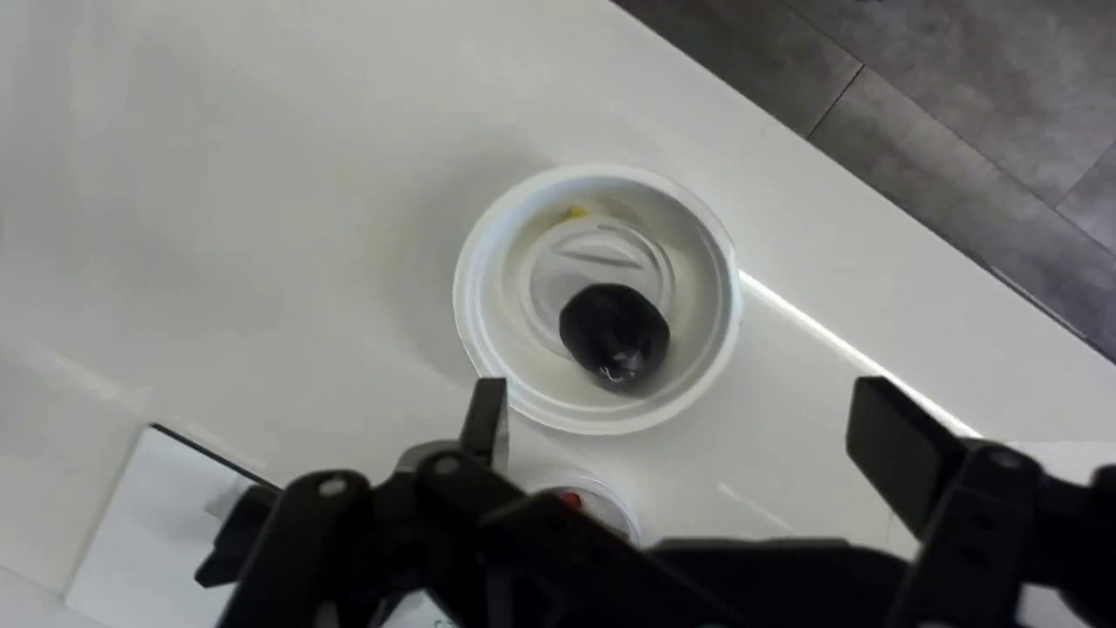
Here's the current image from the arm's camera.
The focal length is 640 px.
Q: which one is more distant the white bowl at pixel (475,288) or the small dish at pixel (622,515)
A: The small dish is the more distant one.
